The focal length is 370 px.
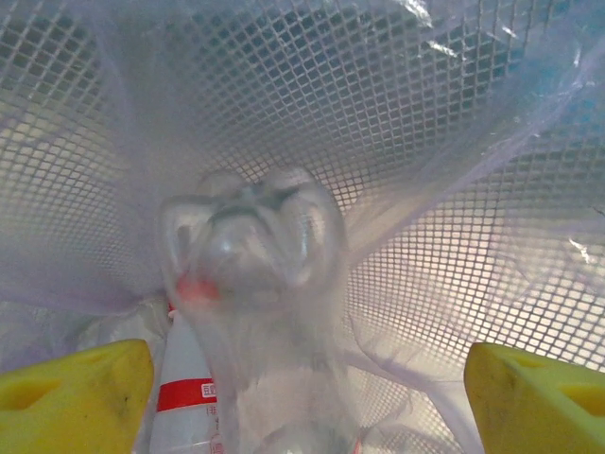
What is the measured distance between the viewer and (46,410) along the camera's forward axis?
60 mm

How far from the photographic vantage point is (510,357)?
7.9 cm

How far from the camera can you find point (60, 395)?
65mm

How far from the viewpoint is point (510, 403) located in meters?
0.07

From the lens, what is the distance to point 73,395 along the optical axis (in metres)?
0.07

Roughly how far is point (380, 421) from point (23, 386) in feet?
0.84

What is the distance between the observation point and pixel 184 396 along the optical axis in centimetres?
20.5

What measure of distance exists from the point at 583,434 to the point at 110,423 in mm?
86

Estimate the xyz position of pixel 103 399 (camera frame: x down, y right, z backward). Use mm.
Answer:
(35, -40, -73)

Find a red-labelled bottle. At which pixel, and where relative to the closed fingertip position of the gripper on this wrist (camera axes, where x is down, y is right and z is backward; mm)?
(184,398), offset (62, -67, -112)

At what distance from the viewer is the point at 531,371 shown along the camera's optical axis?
2.85 inches

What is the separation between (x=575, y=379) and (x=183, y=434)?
18.9cm

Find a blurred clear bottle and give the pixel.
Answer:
(253, 274)

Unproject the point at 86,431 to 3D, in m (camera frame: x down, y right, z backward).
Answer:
(0.038, -0.040, -0.068)

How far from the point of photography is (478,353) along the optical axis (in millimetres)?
87
